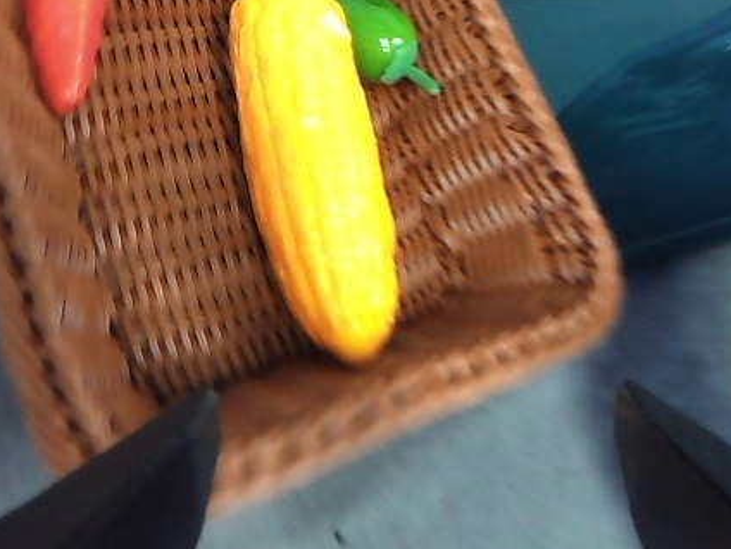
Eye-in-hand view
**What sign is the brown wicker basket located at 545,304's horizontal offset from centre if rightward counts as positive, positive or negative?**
positive

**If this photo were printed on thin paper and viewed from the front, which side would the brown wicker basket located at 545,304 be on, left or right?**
right

